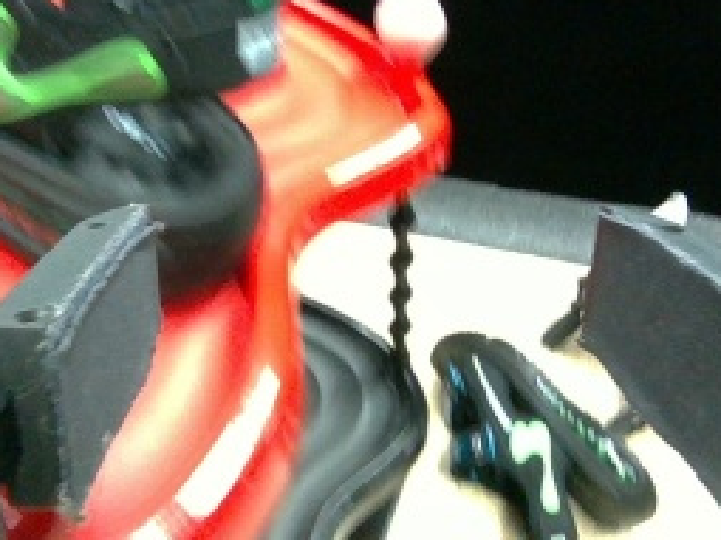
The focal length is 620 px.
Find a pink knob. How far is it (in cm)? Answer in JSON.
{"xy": [411, 18], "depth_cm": 27.4}
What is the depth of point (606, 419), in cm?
49.8
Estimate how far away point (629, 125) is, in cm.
141.5
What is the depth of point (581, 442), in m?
0.407
